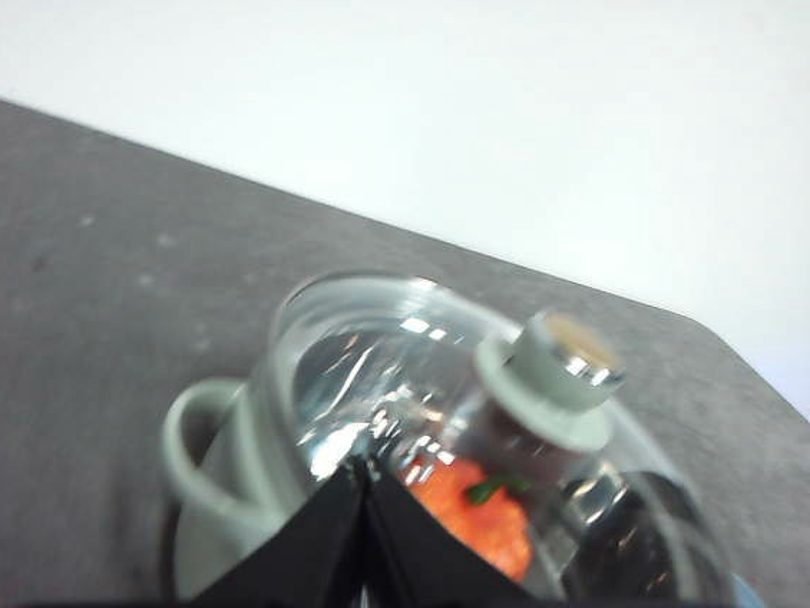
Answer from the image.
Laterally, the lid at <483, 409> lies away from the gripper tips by 2.2in to the right.
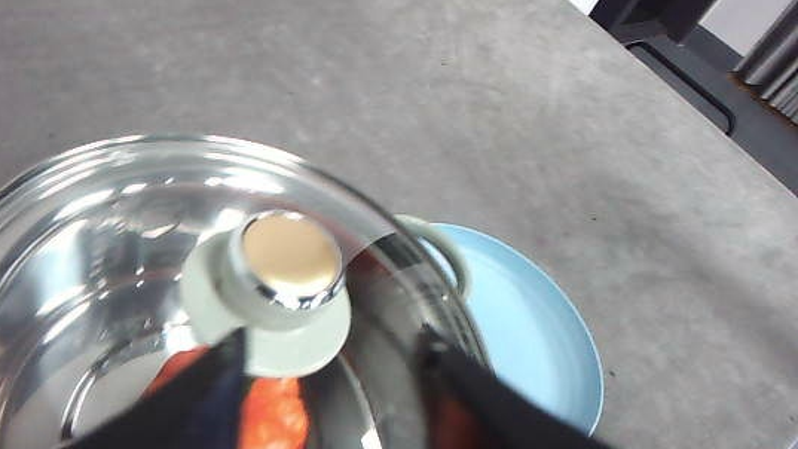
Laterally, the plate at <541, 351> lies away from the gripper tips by 6.4in to the right.
